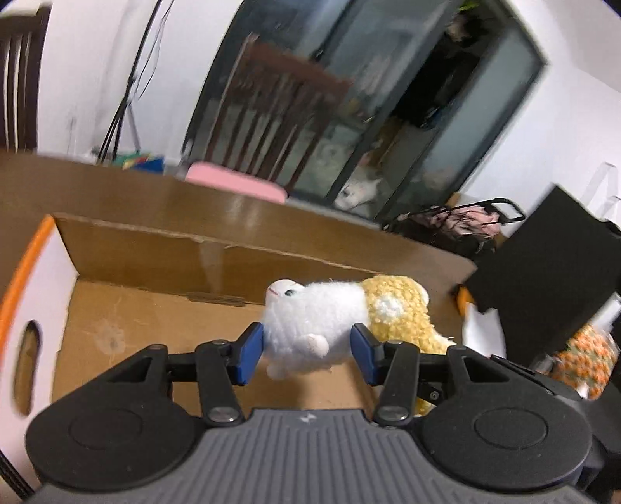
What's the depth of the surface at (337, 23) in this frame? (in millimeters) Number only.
1298
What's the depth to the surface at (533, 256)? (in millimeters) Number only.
449
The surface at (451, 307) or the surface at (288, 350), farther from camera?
surface at (451, 307)
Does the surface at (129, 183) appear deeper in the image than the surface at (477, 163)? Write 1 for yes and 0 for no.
0
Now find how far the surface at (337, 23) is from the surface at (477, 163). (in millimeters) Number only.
1703
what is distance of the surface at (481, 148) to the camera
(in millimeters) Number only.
2114
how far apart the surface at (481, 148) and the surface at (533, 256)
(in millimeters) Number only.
2218
